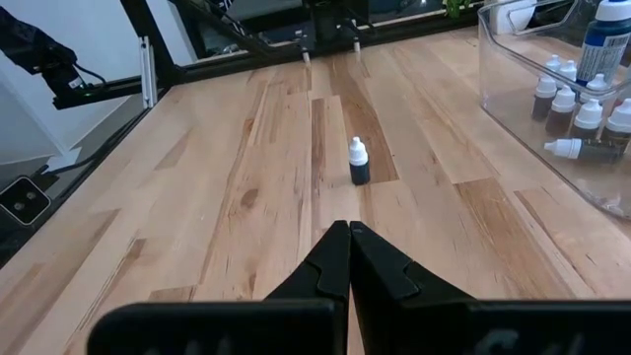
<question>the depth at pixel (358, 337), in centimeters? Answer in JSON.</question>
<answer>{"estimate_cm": 20.2}</answer>
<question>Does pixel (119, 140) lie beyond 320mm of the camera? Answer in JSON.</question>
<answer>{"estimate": true}</answer>
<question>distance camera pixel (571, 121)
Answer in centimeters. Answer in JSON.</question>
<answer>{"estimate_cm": 29.8}</answer>
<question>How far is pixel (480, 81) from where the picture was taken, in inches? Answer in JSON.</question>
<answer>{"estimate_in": 17.4}</answer>
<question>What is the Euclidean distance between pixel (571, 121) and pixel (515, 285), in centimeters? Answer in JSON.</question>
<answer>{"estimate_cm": 18.6}</answer>
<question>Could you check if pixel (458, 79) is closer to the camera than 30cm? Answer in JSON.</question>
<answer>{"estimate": false}</answer>
